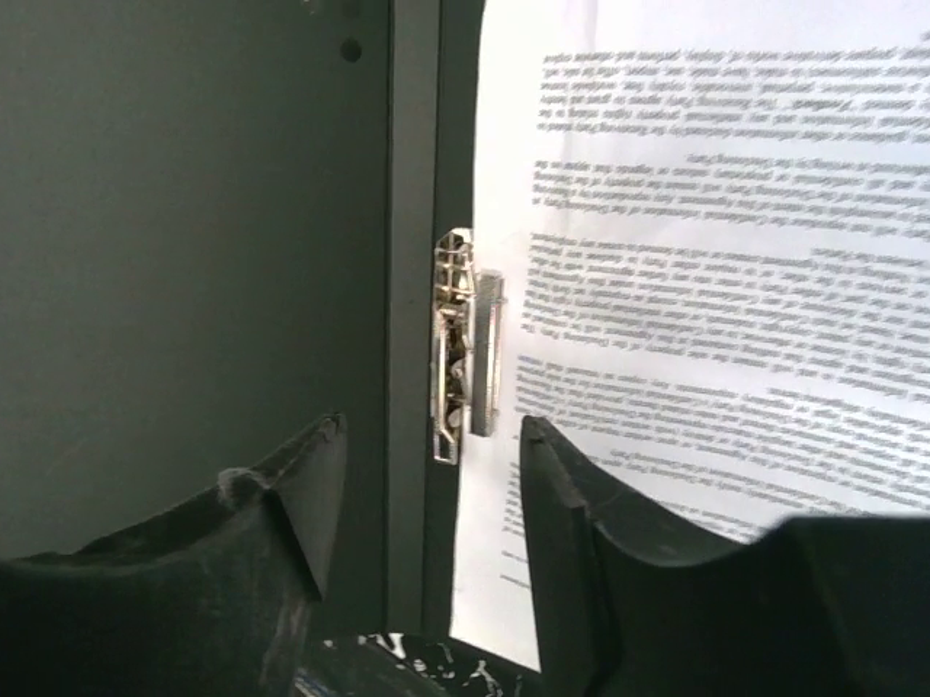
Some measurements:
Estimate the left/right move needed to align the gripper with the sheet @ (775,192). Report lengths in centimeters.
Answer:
10.8cm to the right
